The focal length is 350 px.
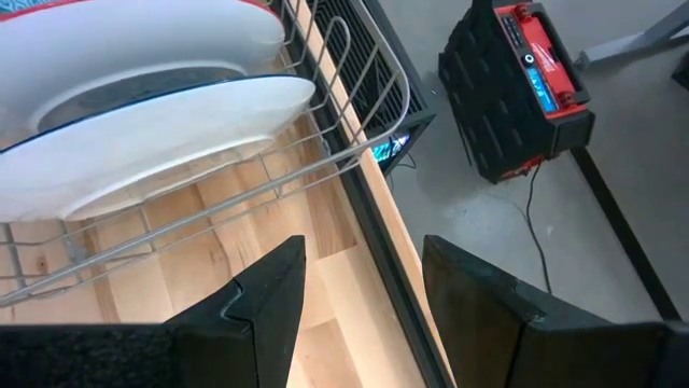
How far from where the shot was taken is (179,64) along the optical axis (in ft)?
0.654

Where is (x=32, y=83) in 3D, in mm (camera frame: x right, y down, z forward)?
(-150, -52, 168)

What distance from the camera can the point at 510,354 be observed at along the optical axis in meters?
0.062

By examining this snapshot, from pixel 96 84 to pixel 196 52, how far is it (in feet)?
0.178

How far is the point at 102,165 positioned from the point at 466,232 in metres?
1.206

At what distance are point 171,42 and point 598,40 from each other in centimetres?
185.3

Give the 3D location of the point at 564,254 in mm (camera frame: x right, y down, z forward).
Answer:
(789, 230, 1239)

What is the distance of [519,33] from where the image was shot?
3.234ft

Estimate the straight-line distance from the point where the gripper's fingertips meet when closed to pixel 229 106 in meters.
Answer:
0.106

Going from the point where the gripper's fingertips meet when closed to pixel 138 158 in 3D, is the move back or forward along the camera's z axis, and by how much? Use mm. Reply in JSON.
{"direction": "forward", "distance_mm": 56}

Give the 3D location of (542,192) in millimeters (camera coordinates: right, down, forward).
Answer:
(738, 8, 1294)

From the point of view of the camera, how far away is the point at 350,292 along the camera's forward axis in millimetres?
326

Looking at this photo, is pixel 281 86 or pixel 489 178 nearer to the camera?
pixel 281 86

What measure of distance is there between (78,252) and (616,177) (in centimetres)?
165.6

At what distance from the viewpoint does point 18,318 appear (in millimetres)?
291

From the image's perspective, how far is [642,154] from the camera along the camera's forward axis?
54.30 inches

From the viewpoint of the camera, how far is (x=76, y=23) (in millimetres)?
150

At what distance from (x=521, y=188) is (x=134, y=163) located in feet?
4.442

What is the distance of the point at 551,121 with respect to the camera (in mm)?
921

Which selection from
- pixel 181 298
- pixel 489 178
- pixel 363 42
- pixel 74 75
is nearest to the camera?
pixel 74 75

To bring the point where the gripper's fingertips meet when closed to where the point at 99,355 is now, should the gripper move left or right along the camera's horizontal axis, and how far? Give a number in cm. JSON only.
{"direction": "left", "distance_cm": 3.5}

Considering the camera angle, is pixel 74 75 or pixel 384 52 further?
pixel 384 52

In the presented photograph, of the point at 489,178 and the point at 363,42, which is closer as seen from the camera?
the point at 363,42

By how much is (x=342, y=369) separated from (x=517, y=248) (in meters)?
1.107

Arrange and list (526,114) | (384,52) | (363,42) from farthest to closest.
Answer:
1. (526,114)
2. (363,42)
3. (384,52)

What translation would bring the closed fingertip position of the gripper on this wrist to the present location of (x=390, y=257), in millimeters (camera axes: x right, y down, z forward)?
(33, 43, 215)

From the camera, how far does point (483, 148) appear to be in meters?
1.207
